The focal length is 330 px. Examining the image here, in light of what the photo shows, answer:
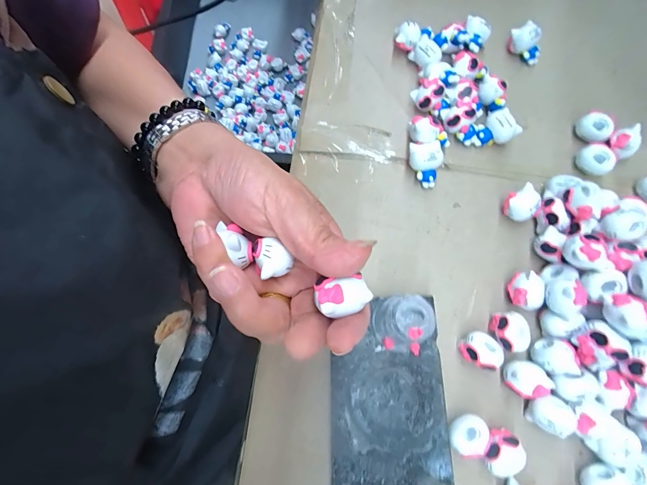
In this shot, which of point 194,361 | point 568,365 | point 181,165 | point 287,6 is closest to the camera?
point 181,165

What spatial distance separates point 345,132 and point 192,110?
12.6cm

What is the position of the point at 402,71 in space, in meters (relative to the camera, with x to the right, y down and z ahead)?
(0.073, -0.158, 0.301)

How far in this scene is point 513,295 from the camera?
0.235 meters

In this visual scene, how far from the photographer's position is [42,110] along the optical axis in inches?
6.06

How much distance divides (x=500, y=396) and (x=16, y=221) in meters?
0.293

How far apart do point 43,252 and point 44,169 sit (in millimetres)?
39

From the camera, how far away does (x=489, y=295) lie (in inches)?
9.66

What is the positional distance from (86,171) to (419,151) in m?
0.217

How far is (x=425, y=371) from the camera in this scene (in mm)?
216

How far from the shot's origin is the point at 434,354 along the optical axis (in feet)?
0.719

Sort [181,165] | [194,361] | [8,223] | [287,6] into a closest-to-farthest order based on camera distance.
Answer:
[8,223] < [181,165] < [194,361] < [287,6]

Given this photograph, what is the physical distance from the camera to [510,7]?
39.1cm

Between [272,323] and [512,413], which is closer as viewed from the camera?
[272,323]

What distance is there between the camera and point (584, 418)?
8.29 inches

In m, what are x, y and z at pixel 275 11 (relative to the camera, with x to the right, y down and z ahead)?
(-0.093, -0.444, 0.626)

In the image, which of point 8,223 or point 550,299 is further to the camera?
point 550,299

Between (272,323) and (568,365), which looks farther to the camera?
(568,365)

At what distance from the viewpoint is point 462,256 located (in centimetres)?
25.5

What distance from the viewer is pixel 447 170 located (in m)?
0.272

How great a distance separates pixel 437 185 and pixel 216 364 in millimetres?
233

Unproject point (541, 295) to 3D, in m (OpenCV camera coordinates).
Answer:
(0.153, 0.038, 0.229)

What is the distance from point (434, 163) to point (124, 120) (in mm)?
228
